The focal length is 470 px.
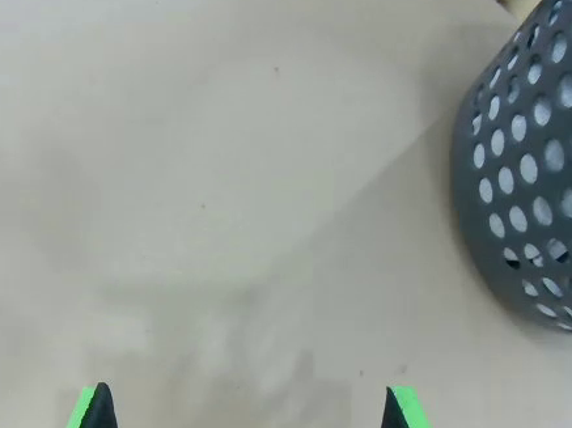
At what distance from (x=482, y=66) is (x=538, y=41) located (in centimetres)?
13.7

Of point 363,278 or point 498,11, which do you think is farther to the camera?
point 498,11

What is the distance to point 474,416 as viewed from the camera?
0.269 meters

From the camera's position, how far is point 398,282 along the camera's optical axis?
0.274 meters

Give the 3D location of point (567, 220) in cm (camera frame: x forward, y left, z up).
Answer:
(19.1, -12.9, 0.0)

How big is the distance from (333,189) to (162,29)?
0.470 feet

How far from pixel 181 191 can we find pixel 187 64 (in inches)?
3.15

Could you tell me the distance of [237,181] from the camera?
263mm

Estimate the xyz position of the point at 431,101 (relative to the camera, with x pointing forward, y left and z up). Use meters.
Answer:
(0.310, -0.100, 0.078)

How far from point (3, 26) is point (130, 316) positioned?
0.201 m

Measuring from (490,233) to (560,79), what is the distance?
10.8 centimetres

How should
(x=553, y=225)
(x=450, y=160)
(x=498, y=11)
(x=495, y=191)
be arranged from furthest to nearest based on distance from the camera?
(x=498, y=11) → (x=450, y=160) → (x=495, y=191) → (x=553, y=225)

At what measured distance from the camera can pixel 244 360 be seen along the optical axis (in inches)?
9.51

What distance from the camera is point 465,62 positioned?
0.328 metres

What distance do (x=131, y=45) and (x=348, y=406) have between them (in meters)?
0.248

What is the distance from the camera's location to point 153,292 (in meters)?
0.238

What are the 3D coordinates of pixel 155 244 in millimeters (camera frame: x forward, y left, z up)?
(243, 69, -15)

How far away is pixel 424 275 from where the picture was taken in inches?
11.02

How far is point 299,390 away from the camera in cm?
24.5

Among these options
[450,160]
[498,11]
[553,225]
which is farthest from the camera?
[498,11]

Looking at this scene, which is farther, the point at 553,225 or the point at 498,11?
the point at 498,11

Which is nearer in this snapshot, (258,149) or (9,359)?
(9,359)

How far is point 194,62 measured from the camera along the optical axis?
0.895 feet
